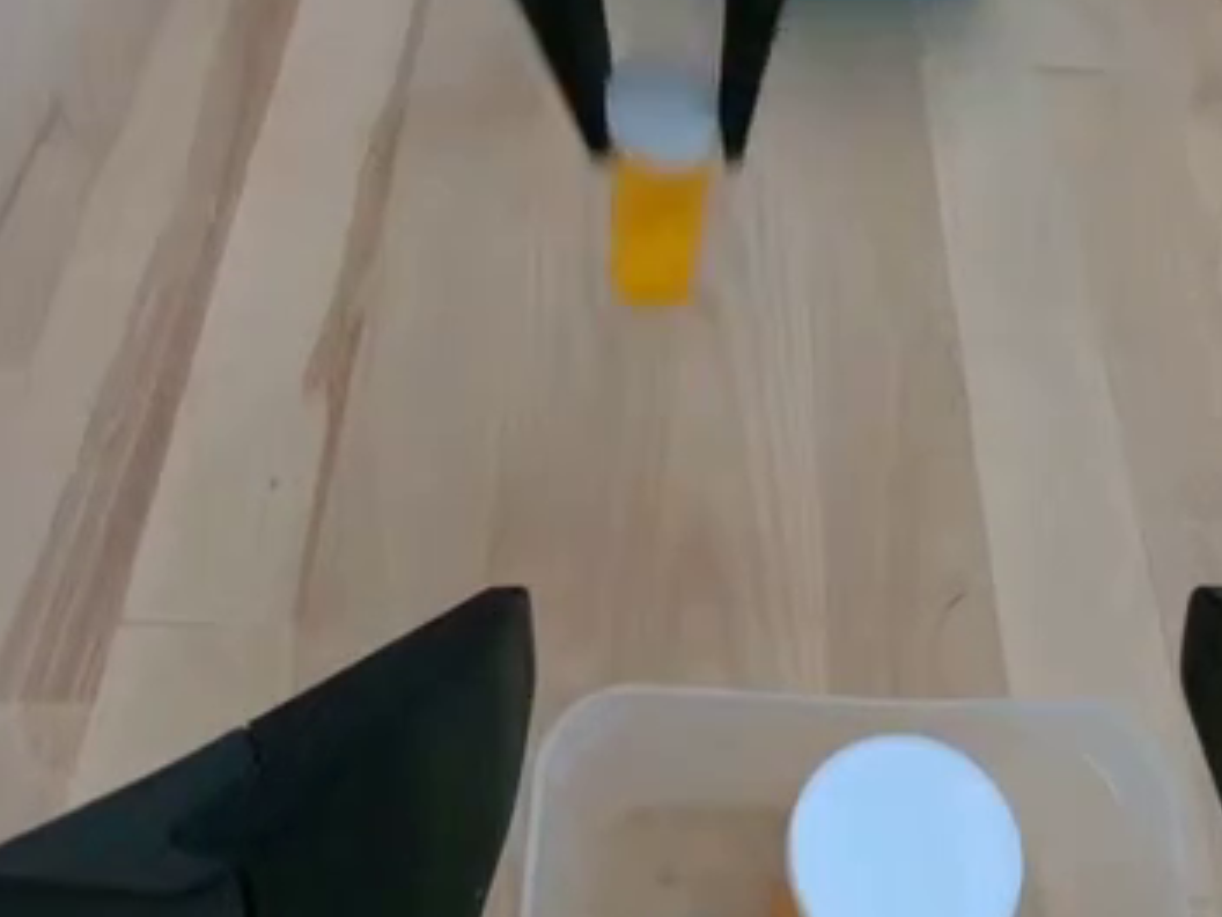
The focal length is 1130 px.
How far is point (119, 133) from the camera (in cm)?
37.6
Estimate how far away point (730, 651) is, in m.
0.297
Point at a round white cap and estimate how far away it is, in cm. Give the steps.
Location: (907, 866)
Edges: (789, 861), (1022, 861)
Apparent span = 1022 - 789 = 233 px
True span ≈ 4.4 cm
Distance from the camera = focal length × true span / apparent span = 1130 × 4.4 / 233 = 21.3 cm
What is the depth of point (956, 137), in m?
0.404
